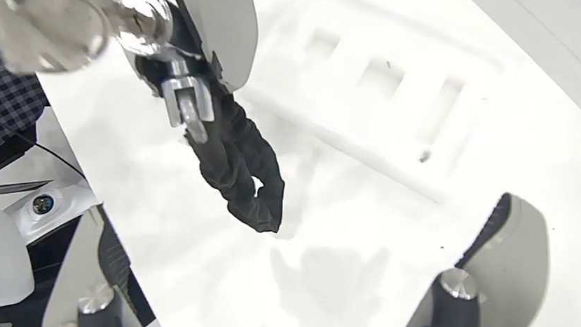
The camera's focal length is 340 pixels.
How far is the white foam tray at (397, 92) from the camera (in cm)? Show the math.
Actual span ≈ 29.2 cm
Edge pixels: (274, 26), (474, 129)
Apparent span = √((474 - 274)² + (129 - 26)²) = 225 px
Distance = focal length · actual span / apparent span = 340 · 29.2 / 225 = 44.1 cm
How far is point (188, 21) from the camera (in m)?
0.104
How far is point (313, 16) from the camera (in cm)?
45.3
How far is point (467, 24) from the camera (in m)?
0.448
